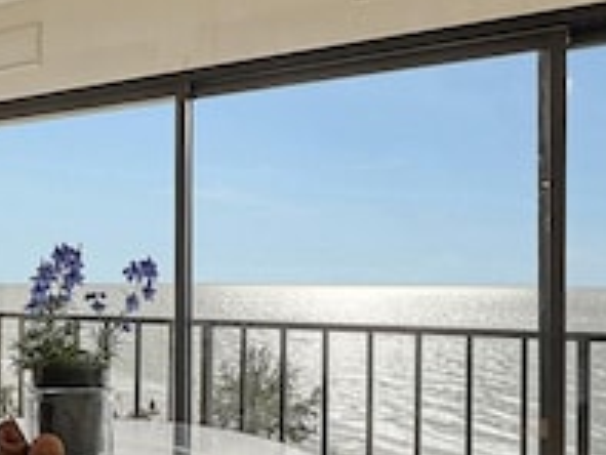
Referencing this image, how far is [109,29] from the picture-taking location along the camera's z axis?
333 cm

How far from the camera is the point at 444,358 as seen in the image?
3.40 metres

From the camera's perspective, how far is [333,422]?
3.49 meters

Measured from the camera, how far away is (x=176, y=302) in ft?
10.7

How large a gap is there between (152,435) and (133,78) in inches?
60.8

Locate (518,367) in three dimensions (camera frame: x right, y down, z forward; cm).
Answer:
(74, 51, 326)

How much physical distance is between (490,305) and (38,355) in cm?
186

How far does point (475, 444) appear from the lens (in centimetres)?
333

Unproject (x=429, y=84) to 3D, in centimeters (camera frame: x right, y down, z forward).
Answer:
(40, -48, 312)

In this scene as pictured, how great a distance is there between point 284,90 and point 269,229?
53 cm

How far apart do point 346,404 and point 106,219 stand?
49.8 inches

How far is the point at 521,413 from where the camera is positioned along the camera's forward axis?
10.5 feet

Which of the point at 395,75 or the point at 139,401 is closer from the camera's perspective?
the point at 395,75

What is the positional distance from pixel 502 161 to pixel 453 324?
2.26ft

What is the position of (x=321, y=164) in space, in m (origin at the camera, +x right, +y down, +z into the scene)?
(0.05, -0.24, 3.36)

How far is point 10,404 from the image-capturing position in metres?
3.93

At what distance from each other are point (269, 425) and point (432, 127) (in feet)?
4.37

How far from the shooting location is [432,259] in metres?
3.18

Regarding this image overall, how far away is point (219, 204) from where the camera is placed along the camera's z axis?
10.9 feet
